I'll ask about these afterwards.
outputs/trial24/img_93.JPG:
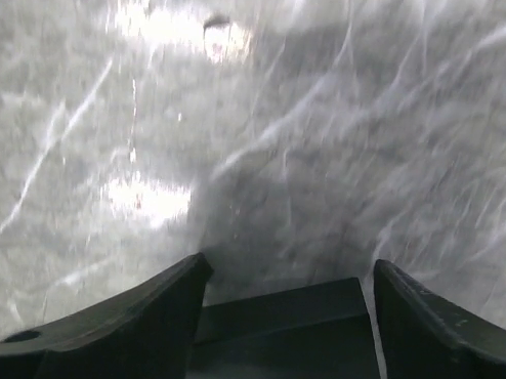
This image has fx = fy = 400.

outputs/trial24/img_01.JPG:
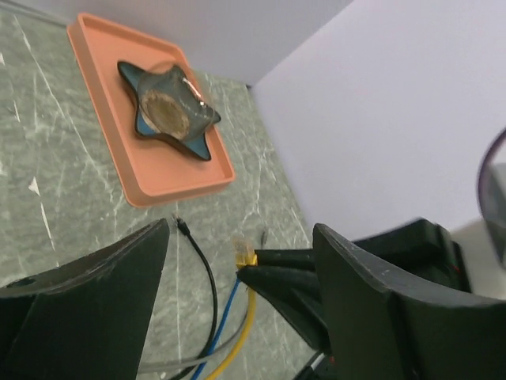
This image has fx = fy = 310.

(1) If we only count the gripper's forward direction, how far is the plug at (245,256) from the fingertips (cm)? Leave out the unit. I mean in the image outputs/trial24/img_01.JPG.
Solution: 1.7
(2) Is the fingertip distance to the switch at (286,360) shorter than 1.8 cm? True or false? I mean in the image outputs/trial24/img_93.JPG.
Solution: False.
